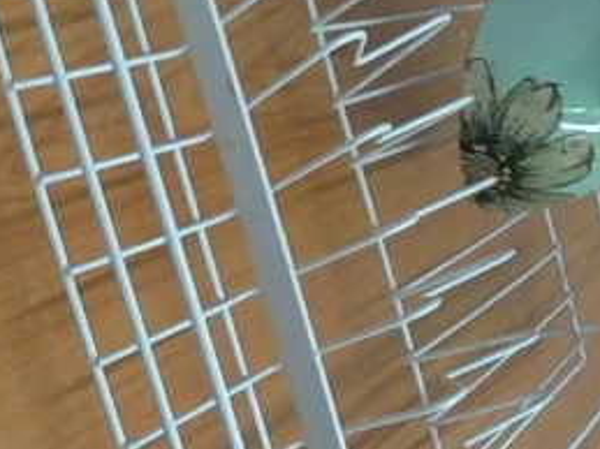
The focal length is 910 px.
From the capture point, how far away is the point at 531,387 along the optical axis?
0.565 meters

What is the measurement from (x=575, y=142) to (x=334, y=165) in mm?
103

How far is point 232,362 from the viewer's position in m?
0.355

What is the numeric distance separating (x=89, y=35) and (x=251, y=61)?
3.72 inches

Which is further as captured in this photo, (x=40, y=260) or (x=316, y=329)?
(x=316, y=329)

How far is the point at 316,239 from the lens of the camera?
416 millimetres

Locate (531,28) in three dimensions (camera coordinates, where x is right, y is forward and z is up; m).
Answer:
(0.095, 0.407, 0.082)

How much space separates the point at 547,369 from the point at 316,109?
0.839ft

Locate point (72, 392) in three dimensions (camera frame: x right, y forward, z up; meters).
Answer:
(-0.075, 0.291, -0.056)

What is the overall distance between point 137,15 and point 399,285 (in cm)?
19.8

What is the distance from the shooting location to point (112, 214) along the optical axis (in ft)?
1.042

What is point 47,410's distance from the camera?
0.925 feet

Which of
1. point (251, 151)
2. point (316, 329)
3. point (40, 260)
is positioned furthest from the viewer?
point (316, 329)

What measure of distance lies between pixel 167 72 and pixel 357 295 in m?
0.145

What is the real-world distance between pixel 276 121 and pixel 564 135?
120 millimetres

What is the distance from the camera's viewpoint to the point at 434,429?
468mm

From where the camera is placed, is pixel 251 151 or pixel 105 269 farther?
pixel 105 269

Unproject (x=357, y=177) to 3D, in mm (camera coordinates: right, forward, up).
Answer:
(26, 447, 22)

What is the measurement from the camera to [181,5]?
0.201m

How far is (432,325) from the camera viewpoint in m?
0.485

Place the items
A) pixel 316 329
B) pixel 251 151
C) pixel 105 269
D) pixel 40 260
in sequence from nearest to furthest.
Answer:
pixel 251 151 < pixel 40 260 < pixel 105 269 < pixel 316 329

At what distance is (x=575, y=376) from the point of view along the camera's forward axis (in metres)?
0.624
